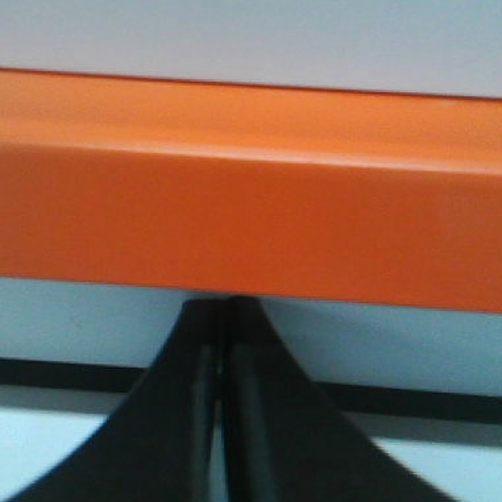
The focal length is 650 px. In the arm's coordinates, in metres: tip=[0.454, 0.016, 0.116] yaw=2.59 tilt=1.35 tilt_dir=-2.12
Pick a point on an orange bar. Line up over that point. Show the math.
Orange bar: pixel (474, 204)
Where the gripper would land: (225, 348)
Error right in the image: about 0.029 m
Error up in the image: about -0.017 m, ignoring height (the point only appears above the landing spot because of the viewpoint)
Image right, in the arm's axes = (cos(yaw), sin(yaw)) = (cos(2.59), sin(2.59)) = (-0.852, 0.524)
Image up, in the arm's axes = (-sin(yaw), cos(yaw)) = (-0.524, -0.852)
Move = error right * image right + error up * image up = 0.029 * (-0.852, 0.524) + (-0.017) * (-0.524, -0.852) = (-0.016, 0.030) m
Goal = tip + move = (0.454, 0.016) + (-0.016, 0.030) = (0.438, 0.046) m
Length of the move = sqrt((-0.016)^2 + 0.030^2) = 0.034 m
Lined up before moving (within 0.02 m)? 0.034 >= 0.02, so no
